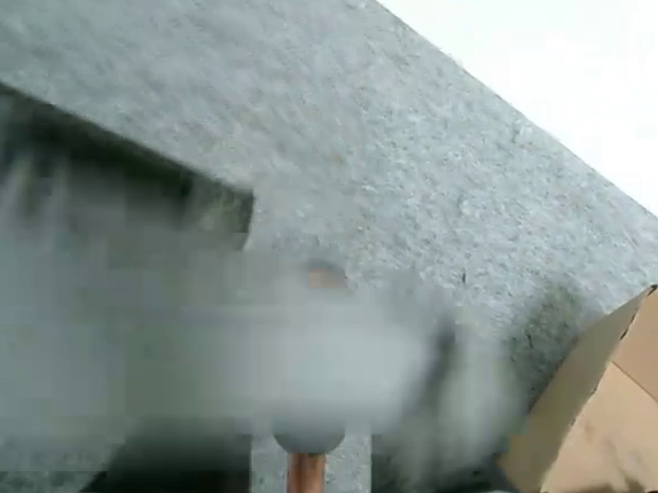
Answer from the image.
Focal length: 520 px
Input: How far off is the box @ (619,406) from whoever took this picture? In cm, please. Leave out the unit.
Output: 26.0
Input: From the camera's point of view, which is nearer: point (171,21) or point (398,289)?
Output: point (398,289)
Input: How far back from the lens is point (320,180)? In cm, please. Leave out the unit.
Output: 28.4
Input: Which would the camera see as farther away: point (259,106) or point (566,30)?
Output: point (566,30)
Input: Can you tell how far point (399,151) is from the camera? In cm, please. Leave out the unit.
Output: 32.9
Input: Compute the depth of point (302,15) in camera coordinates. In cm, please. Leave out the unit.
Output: 39.1
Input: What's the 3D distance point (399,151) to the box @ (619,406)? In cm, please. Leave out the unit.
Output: 18.8
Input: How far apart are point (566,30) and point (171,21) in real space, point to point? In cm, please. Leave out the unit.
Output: 27.7
